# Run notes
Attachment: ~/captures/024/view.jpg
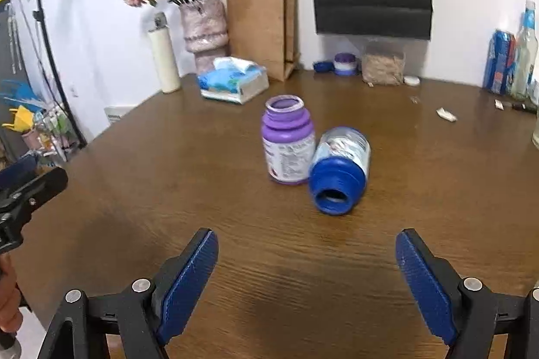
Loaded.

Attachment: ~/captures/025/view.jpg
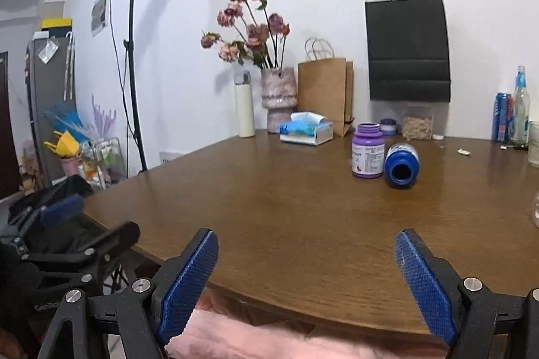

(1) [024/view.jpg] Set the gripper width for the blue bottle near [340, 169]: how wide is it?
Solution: Width-wise, the blue bottle near [340, 169] comes in at 6.2 cm.
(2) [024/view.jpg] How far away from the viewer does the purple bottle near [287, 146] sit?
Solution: Relative to the camera, the purple bottle near [287, 146] sits at a depth of 29.7 cm.
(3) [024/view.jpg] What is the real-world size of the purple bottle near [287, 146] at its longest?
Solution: At full length, the purple bottle near [287, 146] measures close to 11.1 cm.
